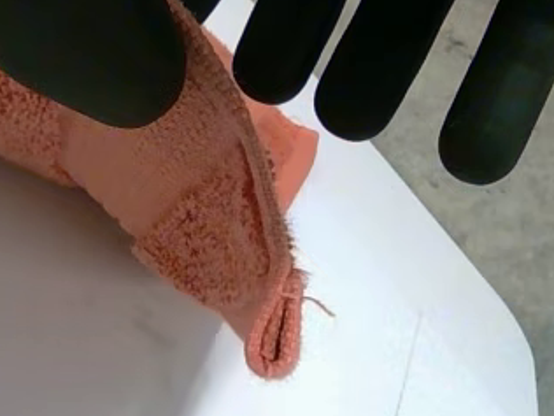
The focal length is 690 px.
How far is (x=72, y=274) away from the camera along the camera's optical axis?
23.5cm

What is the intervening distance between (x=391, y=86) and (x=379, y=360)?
255mm

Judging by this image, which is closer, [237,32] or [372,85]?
[372,85]

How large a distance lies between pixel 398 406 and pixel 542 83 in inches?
10.27

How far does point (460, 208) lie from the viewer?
1.966ft

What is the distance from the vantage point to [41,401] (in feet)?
0.656

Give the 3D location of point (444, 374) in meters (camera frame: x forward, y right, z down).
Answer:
(0.418, 0.099, 0.098)

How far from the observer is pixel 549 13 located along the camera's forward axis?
11.7 centimetres

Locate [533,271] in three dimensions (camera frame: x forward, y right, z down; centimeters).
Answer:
(59.8, 21.9, 5.3)

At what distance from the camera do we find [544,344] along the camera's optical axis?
615 millimetres

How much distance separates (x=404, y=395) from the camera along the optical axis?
0.361 metres

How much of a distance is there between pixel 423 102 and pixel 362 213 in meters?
0.147

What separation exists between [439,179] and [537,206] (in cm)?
8.3

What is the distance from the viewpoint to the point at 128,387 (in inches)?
8.88

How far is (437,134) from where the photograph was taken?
0.583 meters
